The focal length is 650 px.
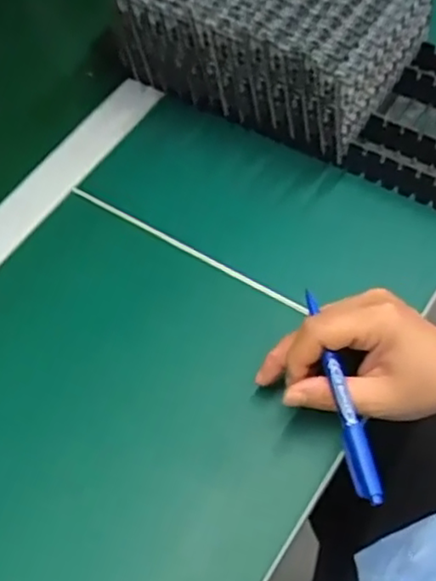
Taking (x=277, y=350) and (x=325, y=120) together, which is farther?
(x=325, y=120)

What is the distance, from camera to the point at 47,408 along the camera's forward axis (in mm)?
550

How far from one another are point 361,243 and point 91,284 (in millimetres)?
230

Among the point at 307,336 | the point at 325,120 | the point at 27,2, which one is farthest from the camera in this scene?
the point at 27,2

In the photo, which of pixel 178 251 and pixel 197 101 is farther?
pixel 197 101

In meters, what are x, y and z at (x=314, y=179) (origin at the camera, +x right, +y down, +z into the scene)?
(0.081, -0.091, 0.545)

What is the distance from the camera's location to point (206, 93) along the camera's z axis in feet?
1.84

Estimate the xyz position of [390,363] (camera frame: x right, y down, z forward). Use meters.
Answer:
(0.104, 0.044, 0.383)

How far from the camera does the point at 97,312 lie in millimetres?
554

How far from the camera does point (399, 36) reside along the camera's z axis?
52.3 cm

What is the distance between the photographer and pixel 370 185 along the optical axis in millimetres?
533

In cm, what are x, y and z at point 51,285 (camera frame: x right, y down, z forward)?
(-13.8, -0.3, 55.8)

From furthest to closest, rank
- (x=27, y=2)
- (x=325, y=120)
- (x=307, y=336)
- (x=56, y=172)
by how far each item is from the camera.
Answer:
(x=27, y=2), (x=56, y=172), (x=325, y=120), (x=307, y=336)

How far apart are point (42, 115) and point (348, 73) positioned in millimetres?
343

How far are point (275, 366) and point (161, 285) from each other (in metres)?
0.15

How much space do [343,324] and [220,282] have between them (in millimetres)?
146

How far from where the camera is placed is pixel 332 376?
39.0cm

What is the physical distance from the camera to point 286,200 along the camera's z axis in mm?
549

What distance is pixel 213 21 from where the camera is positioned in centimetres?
50.6

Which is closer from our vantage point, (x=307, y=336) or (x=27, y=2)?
(x=307, y=336)

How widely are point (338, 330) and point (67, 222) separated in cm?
27.4

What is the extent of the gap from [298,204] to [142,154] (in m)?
0.13

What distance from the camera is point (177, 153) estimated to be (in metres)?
0.54
